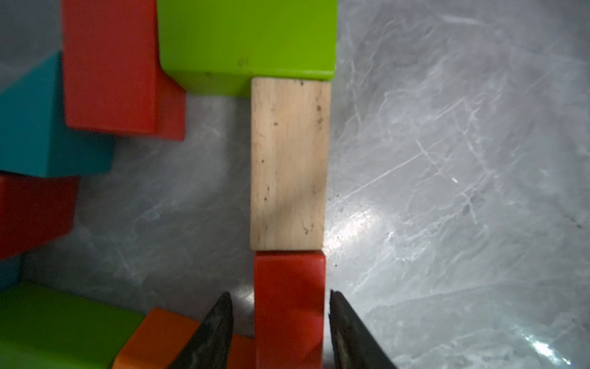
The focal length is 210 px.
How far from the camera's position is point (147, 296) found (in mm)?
108

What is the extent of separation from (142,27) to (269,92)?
0.148 feet

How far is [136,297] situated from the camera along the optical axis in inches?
4.22

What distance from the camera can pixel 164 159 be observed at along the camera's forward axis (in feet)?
0.330

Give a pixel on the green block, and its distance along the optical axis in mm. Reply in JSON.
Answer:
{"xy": [249, 38], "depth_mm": 71}

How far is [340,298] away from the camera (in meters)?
0.087

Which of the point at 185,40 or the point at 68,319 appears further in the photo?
the point at 68,319

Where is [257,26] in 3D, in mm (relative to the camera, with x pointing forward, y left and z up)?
(70, 10, 51)

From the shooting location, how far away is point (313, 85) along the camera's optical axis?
0.076 m

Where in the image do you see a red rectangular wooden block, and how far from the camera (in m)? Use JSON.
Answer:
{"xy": [289, 303], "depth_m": 0.082}

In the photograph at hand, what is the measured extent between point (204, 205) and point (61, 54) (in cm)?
7.0

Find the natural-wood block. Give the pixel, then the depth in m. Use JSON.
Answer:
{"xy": [289, 163], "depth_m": 0.077}

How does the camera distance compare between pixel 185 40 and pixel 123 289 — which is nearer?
pixel 185 40

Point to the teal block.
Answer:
(41, 127)

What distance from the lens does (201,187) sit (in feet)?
0.340

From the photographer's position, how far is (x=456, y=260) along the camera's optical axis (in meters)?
0.121

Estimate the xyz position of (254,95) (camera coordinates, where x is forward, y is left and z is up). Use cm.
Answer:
(7.4, 1.2, 3.0)

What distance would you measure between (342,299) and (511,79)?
141 millimetres

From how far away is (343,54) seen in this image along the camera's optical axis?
4.03 inches

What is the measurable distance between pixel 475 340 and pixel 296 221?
0.146 metres
